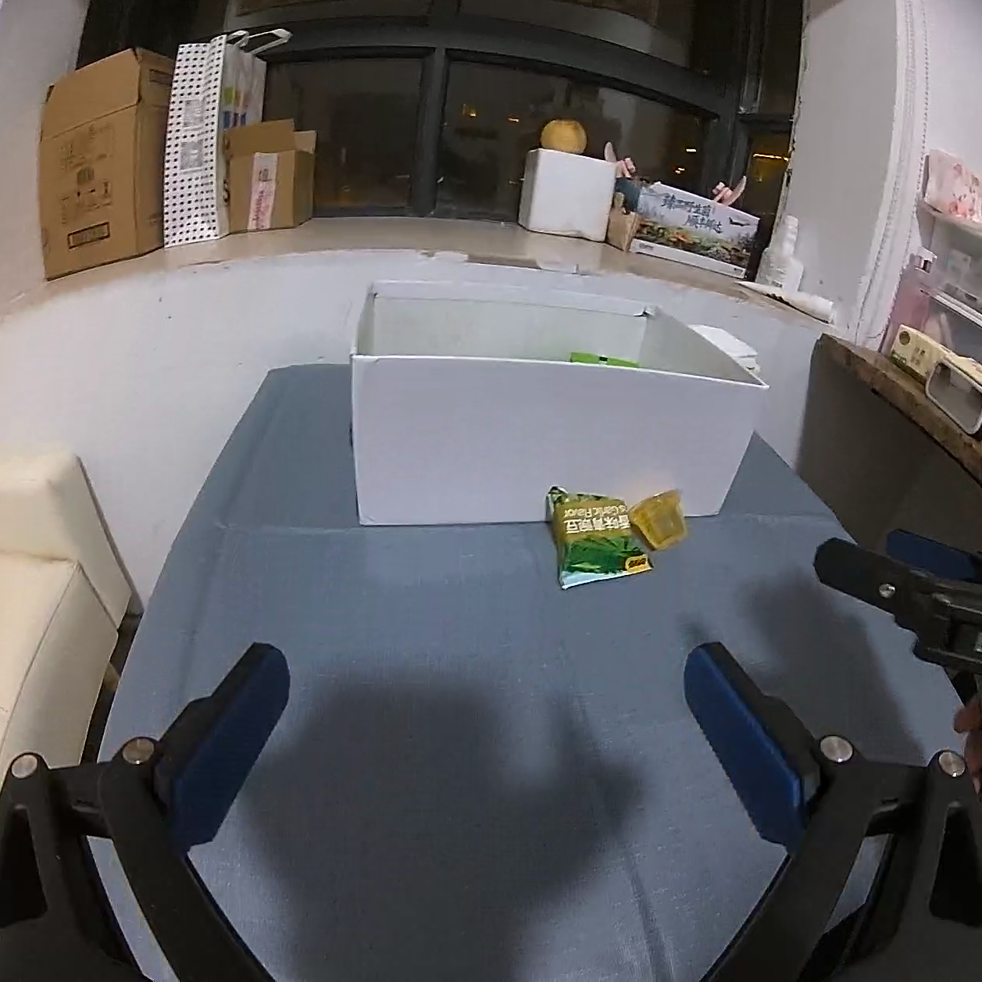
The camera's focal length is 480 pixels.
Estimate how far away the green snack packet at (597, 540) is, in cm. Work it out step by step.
True size ≈ 5.6 cm
Opposite edges: (587, 494), (606, 578)
Size in pixels = sqrt((606 - 587)^2 + (578 - 494)^2) = 86 px
Distance = focal length * true size / size in pixels = 480 * 5.6 / 86 = 31.3 cm
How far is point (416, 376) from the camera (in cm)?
25.5
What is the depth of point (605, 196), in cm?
79.9
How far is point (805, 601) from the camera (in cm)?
30.3
